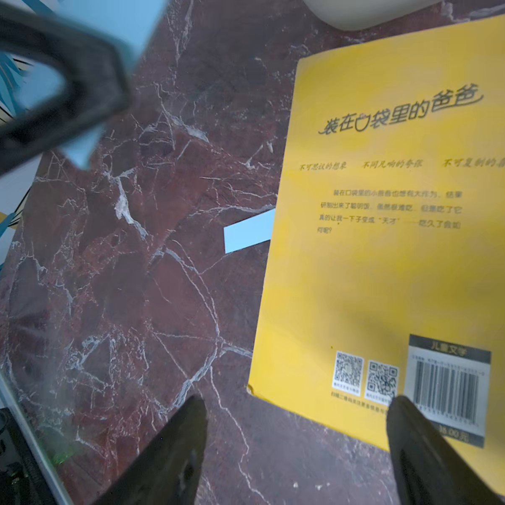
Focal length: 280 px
**Would choosing the yellow book be an error if the request was for whichever of the yellow book and the pale blue sticky note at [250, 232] is further right in the image?**
no

**If someone said the camera shows the yellow book on the gripper's right, would you agree or disagree?**
agree

